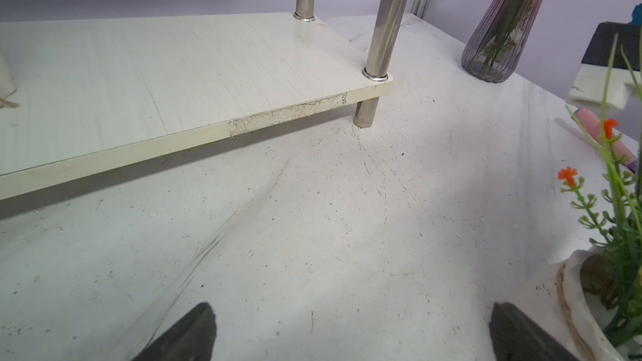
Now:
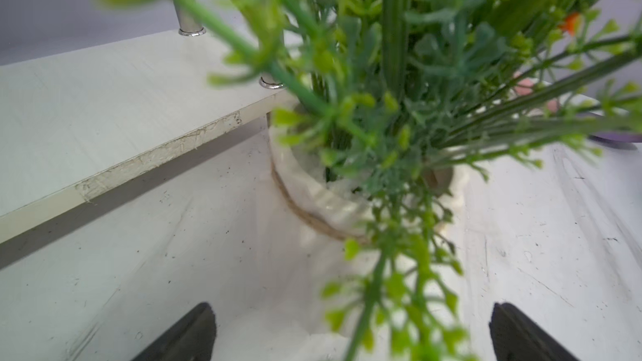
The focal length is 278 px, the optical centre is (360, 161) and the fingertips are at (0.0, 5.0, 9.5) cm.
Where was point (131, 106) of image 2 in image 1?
[263, 70]
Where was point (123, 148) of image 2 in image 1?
[260, 102]
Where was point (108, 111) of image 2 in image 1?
[246, 70]
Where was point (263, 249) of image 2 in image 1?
[346, 214]
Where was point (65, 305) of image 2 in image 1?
[196, 214]
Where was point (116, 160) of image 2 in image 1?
[256, 110]
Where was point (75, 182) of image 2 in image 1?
[229, 119]
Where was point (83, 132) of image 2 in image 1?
[230, 82]
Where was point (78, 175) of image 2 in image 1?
[230, 115]
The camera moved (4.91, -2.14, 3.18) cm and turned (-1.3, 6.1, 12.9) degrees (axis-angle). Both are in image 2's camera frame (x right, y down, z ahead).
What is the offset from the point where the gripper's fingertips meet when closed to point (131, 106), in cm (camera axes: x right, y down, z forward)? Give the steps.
Match in image 1: (263, 70)
Lens distortion: small
With the camera's turn undone = (263, 70) rotated by (1.3, -6.1, -12.9) degrees = (208, 87)
Shift in x = 208 - 131 = 77 px
Pixels from centre = 208 - 360 = -152 px
Depth = (focal length × move right - pixels from centre × move ahead) / shift = (278 × 4.91 - (-152) × 3.18) / 77 = (1364.98 - (-483.36)) / 77 = 1848.34 / 77 = 24.0 cm
Right of the camera ≈ -19.8 cm
Down from the camera ≈ -4.4 cm
From the fingertips = (right, down, depth) - fingertips = (-19.8, -4.4, 24.0) - (0.0, 5.0, 9.5) = (-19.8, -9.4, 14.5) cm
Between the fingers? no
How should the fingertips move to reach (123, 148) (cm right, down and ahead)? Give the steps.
Match in image 1: (260, 102)
Lens distortion: small
With the camera's turn undone = (260, 102) rotated by (1.3, -6.1, -12.9) degrees = (213, 121)
Shift in x = 213 - 123 = 90 px
Pixels from centre = 213 - 360 = -147 px
Depth = (focal length × move right - pixels from centre × move ahead) / shift = (278 × 4.91 - (-147) × 3.18) / 90 = (1364.98 - (-467.46)) / 90 = 1832.44 / 90 = 20.4 cm
Right of the camera = (x - centre x) × depth / focal length = (123 - 360) × 20.4 / 278 = -17.4 cm
Down from the camera = (y - centre y) × depth / focal length = (148 - 161) × 20.4 / 278 = -1.0 cm
From the fingertips = (right, down, depth) - fingertips = (-17.4, -1.0, 20.4) - (0.0, 5.0, 9.5) = (-17.4, -6.0, 10.9) cm
Between the fingers? no
